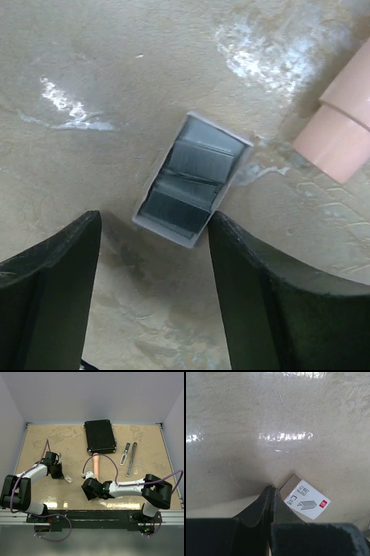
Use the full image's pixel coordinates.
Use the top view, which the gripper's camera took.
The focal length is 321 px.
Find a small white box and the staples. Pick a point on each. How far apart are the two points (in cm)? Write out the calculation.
Small white box: pixel (163, 230), depth ≈ 15.5 cm
Staples: pixel (190, 175), depth ≈ 14.6 cm
Difference in the image plane ≈ 2.9 cm
Depth difference = 15.5 - 14.6 = 0.9 cm
Distance = sqrt(difference in the image plane^2 + depth difference^2) = sqrt(2.9^2 + 0.9^2) = 3.0 cm
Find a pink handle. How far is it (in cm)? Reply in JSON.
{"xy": [361, 110], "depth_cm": 10.7}
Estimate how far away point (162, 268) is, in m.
0.162
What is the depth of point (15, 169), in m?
0.154
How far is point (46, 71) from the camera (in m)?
0.140
